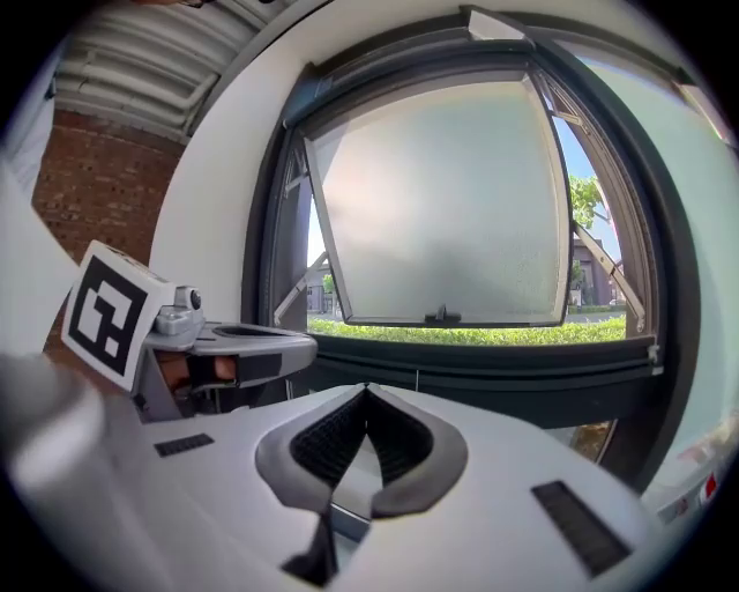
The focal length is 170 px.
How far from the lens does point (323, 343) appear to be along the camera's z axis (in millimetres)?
354

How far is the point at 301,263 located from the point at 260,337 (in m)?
0.494

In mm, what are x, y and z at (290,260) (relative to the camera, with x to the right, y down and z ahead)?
(-252, -120, 525)

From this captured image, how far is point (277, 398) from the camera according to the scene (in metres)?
0.469

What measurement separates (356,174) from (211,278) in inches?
21.71

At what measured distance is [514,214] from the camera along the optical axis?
1.265 feet

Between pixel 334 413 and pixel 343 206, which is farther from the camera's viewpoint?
pixel 343 206

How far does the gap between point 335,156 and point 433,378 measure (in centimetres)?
73.7

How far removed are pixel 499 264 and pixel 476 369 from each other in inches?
15.74

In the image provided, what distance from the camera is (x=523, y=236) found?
0.393 metres

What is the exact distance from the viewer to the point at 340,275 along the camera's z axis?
691mm

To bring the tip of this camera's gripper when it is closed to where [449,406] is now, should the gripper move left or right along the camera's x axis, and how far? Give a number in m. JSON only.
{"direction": "right", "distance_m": 0.048}

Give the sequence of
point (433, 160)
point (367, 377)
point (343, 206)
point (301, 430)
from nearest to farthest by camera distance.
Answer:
point (301, 430) → point (367, 377) → point (433, 160) → point (343, 206)

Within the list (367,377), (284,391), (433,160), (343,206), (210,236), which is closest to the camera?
(367,377)

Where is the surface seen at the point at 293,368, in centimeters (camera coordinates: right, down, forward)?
(-6.3, 5.9, 13.5)

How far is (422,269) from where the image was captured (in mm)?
564

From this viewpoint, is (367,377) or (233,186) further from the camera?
(233,186)

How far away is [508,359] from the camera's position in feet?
0.631

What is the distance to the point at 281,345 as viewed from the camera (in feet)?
0.417

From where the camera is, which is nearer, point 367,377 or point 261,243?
point 367,377

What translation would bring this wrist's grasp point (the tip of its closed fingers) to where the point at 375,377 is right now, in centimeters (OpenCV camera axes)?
(1.8, 7.8, 16.6)

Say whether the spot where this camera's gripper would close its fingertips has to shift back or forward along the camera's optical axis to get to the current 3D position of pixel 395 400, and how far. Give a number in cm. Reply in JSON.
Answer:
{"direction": "back", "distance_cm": 2.1}

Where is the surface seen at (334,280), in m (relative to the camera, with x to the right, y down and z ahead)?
(-0.138, -0.071, 0.683)

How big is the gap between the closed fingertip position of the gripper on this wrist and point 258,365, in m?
0.074

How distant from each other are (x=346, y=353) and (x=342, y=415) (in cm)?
24.3

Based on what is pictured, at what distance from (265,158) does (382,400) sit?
73.6 cm

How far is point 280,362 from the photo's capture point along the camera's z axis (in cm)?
12.4
